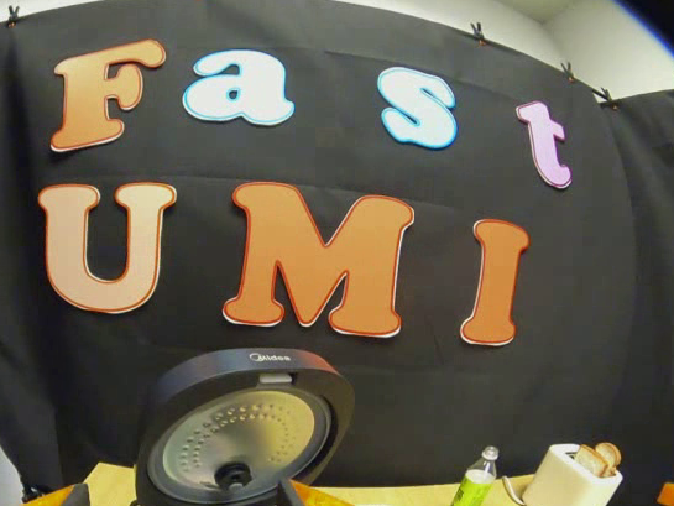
How far does the surface at <99, 262> lie from the point of view of this shot? Give it in cm. Return JSON. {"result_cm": 74}
From the camera's point of view, is the surface at <459, 104> or the surface at <174, 338> farther away? Return JSON. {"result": "surface at <459, 104>"}
Tell me which of the surface at <266, 366> and the surface at <393, 84> sits nearer to the lens. Return JSON. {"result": "surface at <266, 366>"}
What depth would a depth sensor at the camera report for the surface at <21, 85>? Give it in cm. Return JSON. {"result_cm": 70}
Estimate how far the surface at <21, 85> lies from the surface at <459, 104> in the physical scene. Give it in cm. Return JSON. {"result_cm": 110}
